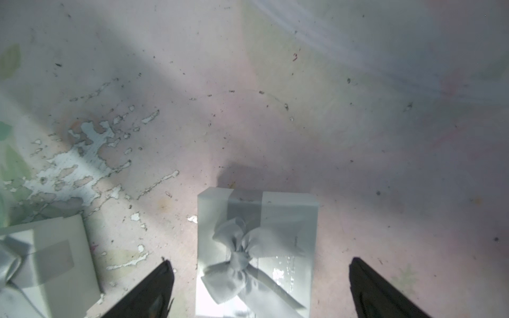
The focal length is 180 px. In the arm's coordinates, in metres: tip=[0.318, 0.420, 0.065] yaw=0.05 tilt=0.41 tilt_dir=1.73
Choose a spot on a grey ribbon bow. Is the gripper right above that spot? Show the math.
Grey ribbon bow: pixel (237, 256)
Spot straight below the gripper: (258, 257)
Error right in the image ~ -0.012 m
Error up in the image ~ 0.002 m
Image right, in the arm's axes = (cos(yaw), sin(yaw)) = (cos(0.05), sin(0.05)) = (0.999, 0.050)
Image up, in the arm's axes = (-sin(yaw), cos(yaw)) = (-0.050, 0.999)
Move = error right * image right + error up * image up = -0.012 * (0.999, 0.050) + 0.002 * (-0.050, 0.999) = (-0.012, 0.001) m
Target = tip + move = (0.318, 0.420) + (-0.012, 0.001) = (0.306, 0.421) m
Distance to move = sqrt((-0.012)**2 + 0.001**2) = 0.012 m
Lined up (within 0.02 m)? 0.012 < 0.02, so yes
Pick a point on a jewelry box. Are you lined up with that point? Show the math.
Jewelry box: pixel (256, 209)
Spot straight below the gripper: (258, 257)
Error right in the image ~ -0.003 m
Error up in the image ~ 0.025 m
Image right, in the arm's axes = (cos(yaw), sin(yaw)) = (cos(0.05), sin(0.05)) = (0.999, 0.050)
Image up, in the arm's axes = (-sin(yaw), cos(yaw)) = (-0.050, 0.999)
Move = error right * image right + error up * image up = -0.003 * (0.999, 0.050) + 0.025 * (-0.050, 0.999) = (-0.004, 0.025) m
Target = tip + move = (0.318, 0.420) + (-0.004, 0.025) = (0.314, 0.445) m
Distance to move = sqrt((-0.004)**2 + 0.025**2) = 0.025 m
Lined up (within 0.02 m)? 0.025 >= 0.02, so no
